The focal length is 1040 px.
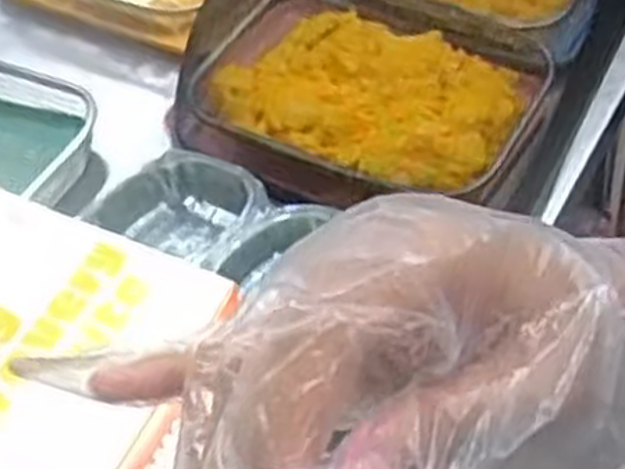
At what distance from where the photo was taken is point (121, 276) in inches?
16.73

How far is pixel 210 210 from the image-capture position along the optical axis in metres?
0.826

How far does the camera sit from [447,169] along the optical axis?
82.8 cm

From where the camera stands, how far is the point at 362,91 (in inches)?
34.16

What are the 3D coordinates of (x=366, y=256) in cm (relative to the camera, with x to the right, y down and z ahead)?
(1.2, 0.5, 23.6)

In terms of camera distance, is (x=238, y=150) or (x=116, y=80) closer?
(x=238, y=150)

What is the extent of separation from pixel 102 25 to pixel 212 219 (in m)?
0.310

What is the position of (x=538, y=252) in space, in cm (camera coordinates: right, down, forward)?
(5.5, 0.5, 25.0)

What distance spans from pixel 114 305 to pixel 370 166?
1.437 feet

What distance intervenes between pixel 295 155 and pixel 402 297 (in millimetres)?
631

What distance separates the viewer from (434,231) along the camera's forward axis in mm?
240

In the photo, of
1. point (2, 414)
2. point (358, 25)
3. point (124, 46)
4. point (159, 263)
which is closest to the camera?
point (2, 414)

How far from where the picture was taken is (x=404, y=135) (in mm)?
828

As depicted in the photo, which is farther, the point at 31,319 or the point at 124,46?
the point at 124,46

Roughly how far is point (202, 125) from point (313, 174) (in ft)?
0.348

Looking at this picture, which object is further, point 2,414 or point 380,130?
point 380,130

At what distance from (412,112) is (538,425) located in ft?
2.101

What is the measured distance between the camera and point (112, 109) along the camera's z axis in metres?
1.068

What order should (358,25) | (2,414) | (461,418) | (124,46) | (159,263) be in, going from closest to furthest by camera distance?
(461,418)
(2,414)
(159,263)
(358,25)
(124,46)

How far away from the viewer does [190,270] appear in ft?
1.396

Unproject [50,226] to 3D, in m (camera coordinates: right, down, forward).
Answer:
(-0.105, -0.004, 0.438)

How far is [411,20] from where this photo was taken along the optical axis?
936mm

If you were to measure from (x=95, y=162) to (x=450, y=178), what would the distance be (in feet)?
0.995
